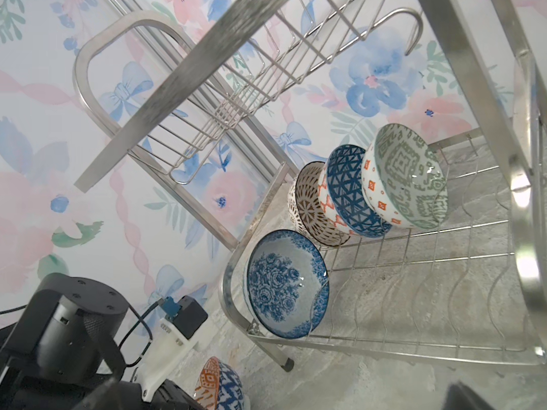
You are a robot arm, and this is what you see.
Input: From the camera's point of view, is the spot at pixel [459, 309] or the spot at pixel [455, 61] farther away? Answer in a sentence.
Output: The spot at pixel [459, 309] sits farther back.
Input: Identify the one closer to the camera: the spot at pixel [343, 207] or the spot at pixel [60, 11]. Tell me briefly.
Output: Looks like the spot at pixel [343, 207].
Input: how far away is the spot at pixel [41, 217] from the camera in this shot
(Unit: millimeters) Tell me briefly.
Output: Maybe 618 mm.
Input: Compute the depth of the spot at pixel [107, 216] in camera coordinates. (Unit: millimeters) Tell me briefly.
Output: About 684 mm from the camera.
Input: i need the depth for the spot at pixel [0, 183]
(Unit: millimeters) Tell me briefly.
Output: Roughly 586 mm.
